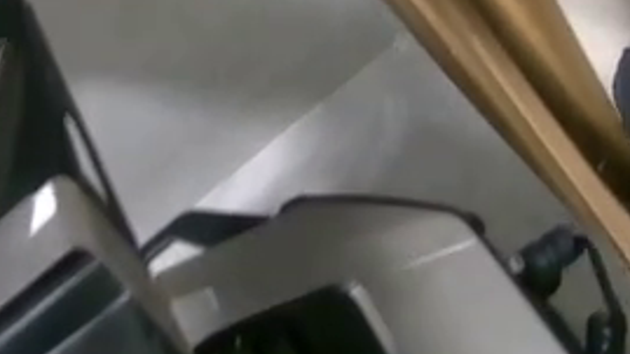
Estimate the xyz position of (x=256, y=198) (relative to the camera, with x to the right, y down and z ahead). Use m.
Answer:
(-0.071, 0.023, 0.933)

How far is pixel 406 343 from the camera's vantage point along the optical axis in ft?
1.779

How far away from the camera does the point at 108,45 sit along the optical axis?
732 millimetres

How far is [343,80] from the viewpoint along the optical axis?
89.7cm

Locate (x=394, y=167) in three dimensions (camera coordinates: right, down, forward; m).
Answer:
(0.086, -0.012, 0.855)

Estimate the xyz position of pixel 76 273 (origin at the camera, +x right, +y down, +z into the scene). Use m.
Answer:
(-0.106, 0.042, 0.342)

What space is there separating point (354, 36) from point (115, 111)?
273mm

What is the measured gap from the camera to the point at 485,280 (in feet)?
1.749

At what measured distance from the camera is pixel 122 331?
34.8cm

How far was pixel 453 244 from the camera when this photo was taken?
1.771 ft

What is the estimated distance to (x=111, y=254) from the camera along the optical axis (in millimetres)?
356

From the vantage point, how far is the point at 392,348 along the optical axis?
0.539 metres

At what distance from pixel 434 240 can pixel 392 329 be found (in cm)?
6.7

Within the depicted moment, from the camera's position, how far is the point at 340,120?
0.907m

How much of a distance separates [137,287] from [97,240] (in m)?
0.029
